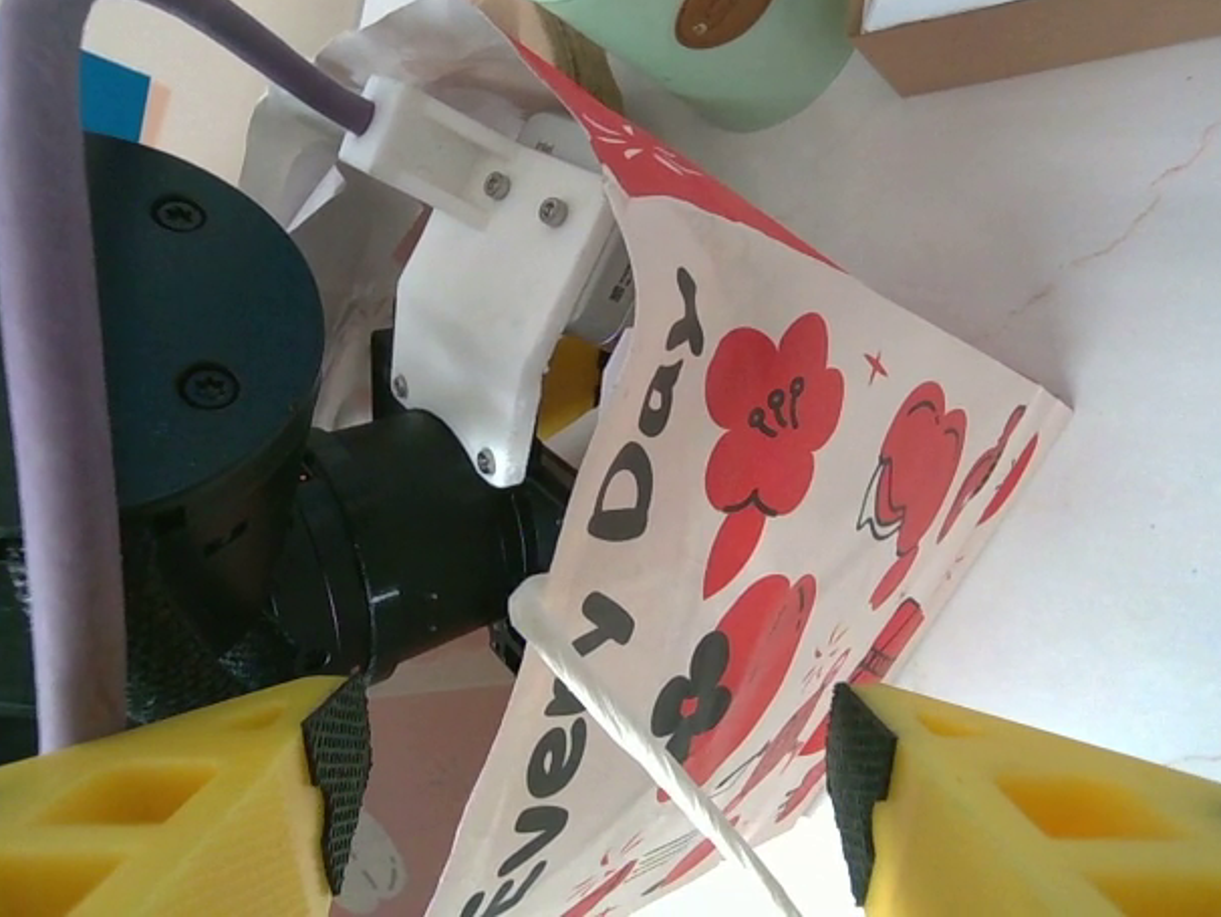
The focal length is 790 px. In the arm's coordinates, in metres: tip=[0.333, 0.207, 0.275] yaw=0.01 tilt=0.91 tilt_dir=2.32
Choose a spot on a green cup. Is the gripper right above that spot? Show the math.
Green cup: at (752, 11)
Going straight down, the gripper lands at: (1066, 611)
Gap right in the picture ≈ -0.079 m
Gap up in the picture ≈ 0.241 m
Picture right, in the arm's axes = (cos(yaw), sin(yaw)) = (cos(0.01), sin(0.01)) = (1.000, 0.010)
Picture up, in the arm's axes = (-sin(yaw), cos(yaw)) = (-0.010, 1.000)
Move = gap right × picture right + gap up × picture up = -0.079 × (1.000, 0.010) + 0.241 × (-0.010, 1.000) = (-0.081, 0.240) m
New position = tip + move = (0.333, 0.207) + (-0.081, 0.240) = (0.252, 0.447) m
Distance to move = √((-0.081)² + 0.240²) = 0.253 m
Lined up (within 0.02 m)? 0.253 ≥ 0.02, so no
